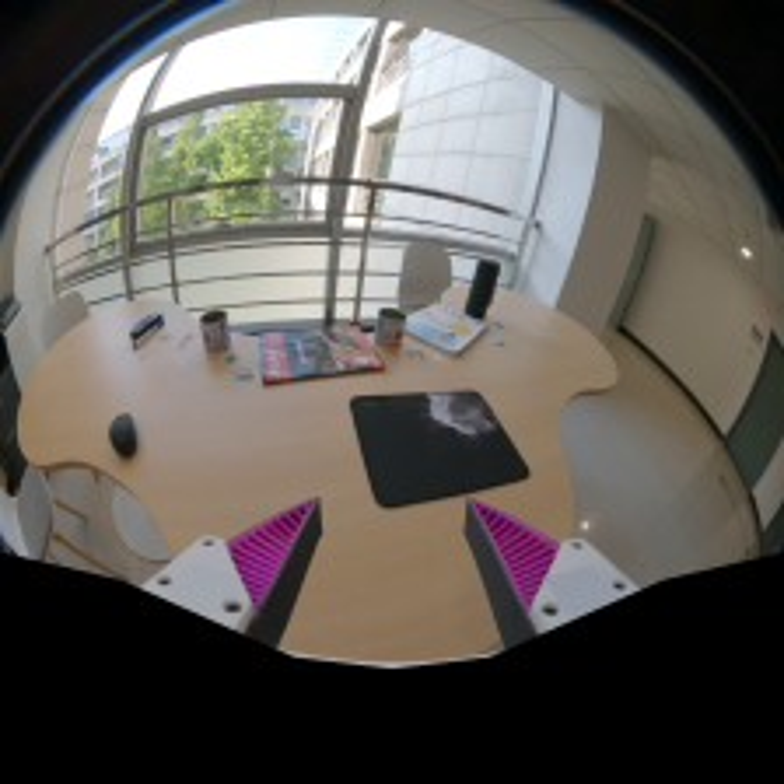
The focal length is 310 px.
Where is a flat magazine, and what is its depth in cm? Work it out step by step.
Pixel: (316, 355)
Edges: (259, 358), (374, 349)
Apparent span = √((374 - 259)² + (358 - 349)²) = 115 px
True span ≈ 27.6 cm
Depth = focal length · true span / apparent span = 310 · 27.6 / 115 = 74.4 cm
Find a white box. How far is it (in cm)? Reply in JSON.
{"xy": [446, 330], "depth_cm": 88.7}
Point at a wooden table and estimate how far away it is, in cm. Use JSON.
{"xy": [246, 439], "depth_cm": 47.7}
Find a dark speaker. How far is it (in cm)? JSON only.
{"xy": [481, 292], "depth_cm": 97.6}
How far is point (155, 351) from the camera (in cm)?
61.3
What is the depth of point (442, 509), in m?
0.439
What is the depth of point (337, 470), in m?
0.465
